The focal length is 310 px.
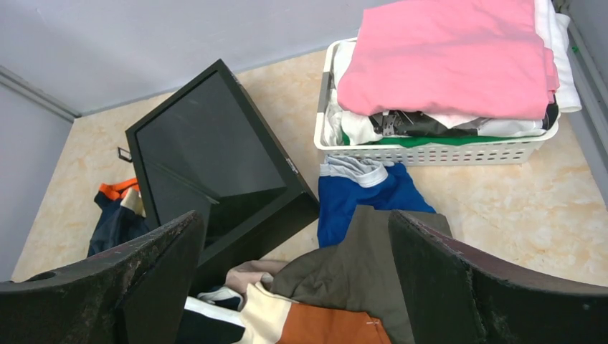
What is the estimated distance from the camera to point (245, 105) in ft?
1.721

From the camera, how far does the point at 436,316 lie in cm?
9.7

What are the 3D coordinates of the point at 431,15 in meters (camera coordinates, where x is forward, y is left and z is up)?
(0.411, -0.171, 0.212)

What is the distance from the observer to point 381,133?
1.314ft

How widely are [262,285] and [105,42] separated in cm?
63.2

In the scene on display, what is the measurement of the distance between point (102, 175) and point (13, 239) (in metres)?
0.273

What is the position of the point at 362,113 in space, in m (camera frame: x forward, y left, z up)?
(0.390, -0.073, 0.076)

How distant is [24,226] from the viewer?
2.525 ft

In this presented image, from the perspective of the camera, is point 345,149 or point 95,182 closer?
point 345,149

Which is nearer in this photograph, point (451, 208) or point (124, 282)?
point (124, 282)

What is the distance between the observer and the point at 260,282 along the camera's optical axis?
1.448ft

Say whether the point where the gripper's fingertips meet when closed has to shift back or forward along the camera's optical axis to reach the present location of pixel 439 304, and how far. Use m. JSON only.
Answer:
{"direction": "back", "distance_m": 0.054}

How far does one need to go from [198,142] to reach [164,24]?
29.5 cm

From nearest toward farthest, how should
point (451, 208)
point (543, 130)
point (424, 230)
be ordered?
point (424, 230) → point (543, 130) → point (451, 208)

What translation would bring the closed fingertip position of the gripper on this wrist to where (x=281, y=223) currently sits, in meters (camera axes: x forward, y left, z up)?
(0.300, 0.029, -0.050)

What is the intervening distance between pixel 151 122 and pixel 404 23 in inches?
18.99

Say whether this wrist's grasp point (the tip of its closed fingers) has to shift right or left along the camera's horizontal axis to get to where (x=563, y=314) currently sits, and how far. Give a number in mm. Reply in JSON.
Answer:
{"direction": "right", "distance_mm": 47}

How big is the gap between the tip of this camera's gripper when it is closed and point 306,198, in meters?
0.282

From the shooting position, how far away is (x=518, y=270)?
81mm

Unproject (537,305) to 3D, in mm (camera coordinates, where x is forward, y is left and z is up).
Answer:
(56, -43, -24)

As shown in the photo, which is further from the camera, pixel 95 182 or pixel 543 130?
pixel 95 182

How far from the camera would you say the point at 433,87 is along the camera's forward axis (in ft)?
1.144

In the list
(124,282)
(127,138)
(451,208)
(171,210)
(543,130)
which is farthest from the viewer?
(127,138)

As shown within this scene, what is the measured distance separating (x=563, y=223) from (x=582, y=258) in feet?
0.139

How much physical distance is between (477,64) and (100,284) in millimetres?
395

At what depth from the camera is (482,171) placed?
1.439ft

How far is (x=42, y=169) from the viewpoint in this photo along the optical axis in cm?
82.4
